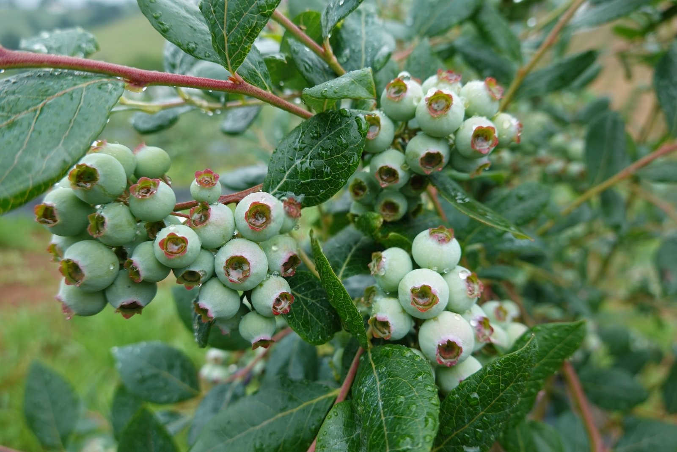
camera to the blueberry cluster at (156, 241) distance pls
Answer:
~11.7 cm
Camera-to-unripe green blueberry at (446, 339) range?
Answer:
~12.8 cm
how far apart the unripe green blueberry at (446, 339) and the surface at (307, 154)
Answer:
~5.1 cm
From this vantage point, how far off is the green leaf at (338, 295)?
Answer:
~12.8 cm
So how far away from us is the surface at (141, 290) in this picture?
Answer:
~12.6 cm
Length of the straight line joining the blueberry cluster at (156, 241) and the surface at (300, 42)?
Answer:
~6.7 cm
